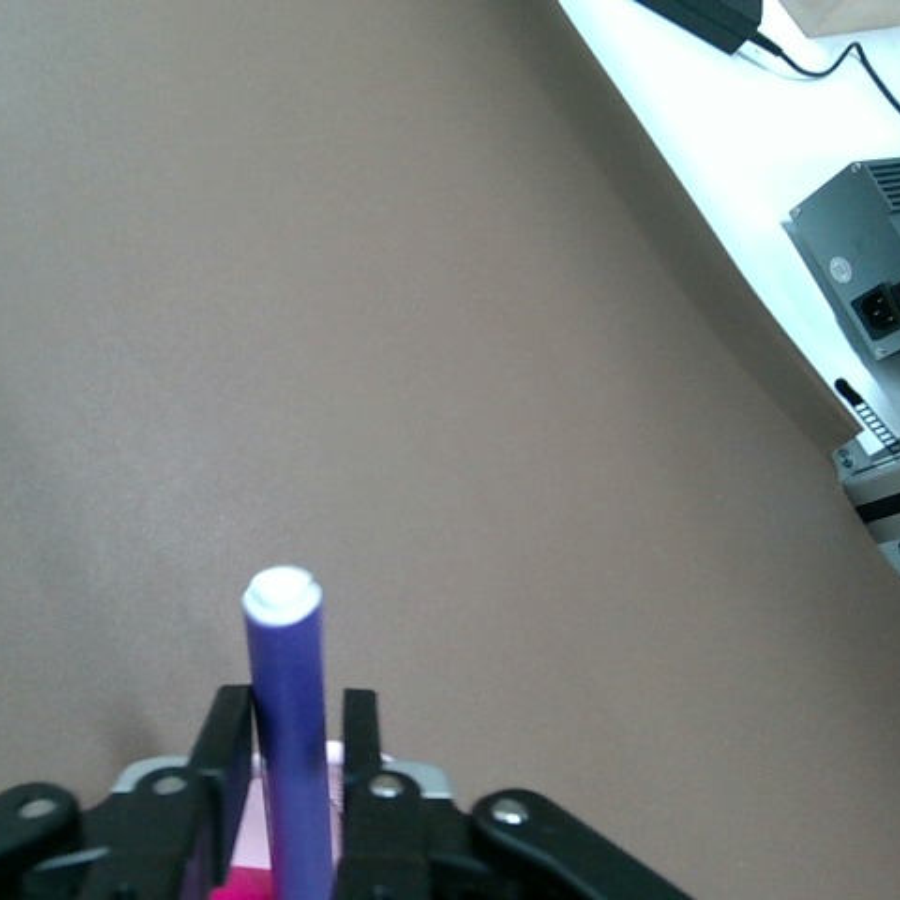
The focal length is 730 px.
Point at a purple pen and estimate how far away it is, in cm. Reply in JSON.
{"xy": [282, 600], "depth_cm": 13.2}
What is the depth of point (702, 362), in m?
0.409
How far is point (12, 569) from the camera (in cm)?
26.4
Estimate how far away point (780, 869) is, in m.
0.310
